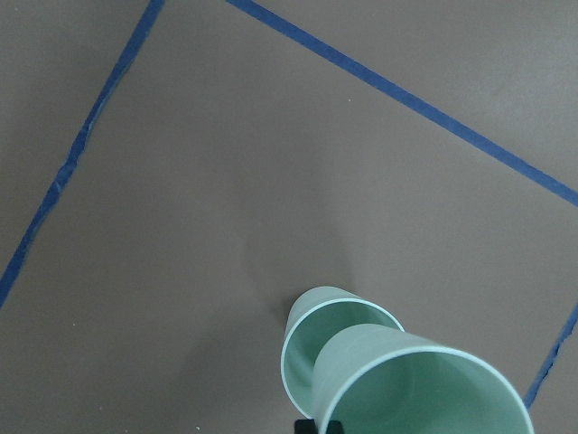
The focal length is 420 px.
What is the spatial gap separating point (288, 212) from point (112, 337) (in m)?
0.158

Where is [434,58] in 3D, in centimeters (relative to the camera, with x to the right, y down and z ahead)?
(10.9, -12.1, 31.4)

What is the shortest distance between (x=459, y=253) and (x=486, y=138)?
90 mm

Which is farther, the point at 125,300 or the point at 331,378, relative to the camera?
the point at 125,300

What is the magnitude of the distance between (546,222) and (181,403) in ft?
1.026

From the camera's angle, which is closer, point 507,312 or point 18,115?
point 18,115

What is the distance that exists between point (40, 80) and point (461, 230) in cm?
32.6

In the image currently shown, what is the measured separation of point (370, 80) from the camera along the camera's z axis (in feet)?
1.021

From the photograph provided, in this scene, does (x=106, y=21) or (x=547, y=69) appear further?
(x=547, y=69)

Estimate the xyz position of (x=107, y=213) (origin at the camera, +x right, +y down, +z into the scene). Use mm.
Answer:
(-131, -4, 303)

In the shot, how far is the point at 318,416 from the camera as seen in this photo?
0.568 ft

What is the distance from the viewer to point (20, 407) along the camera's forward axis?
1.001ft

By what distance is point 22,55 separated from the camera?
29.2 centimetres

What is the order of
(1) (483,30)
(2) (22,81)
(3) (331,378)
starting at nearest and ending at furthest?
(3) (331,378) → (2) (22,81) → (1) (483,30)

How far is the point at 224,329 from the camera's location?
314mm

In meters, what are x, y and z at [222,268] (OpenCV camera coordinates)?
(-0.049, 0.037, 0.311)

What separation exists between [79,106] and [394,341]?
26.1 cm

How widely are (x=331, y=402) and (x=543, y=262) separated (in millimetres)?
249

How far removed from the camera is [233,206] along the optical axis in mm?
309

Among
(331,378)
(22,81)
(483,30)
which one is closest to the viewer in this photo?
(331,378)

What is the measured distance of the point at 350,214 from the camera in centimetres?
31.6

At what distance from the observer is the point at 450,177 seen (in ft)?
1.050

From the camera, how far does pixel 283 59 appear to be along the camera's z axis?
306 mm
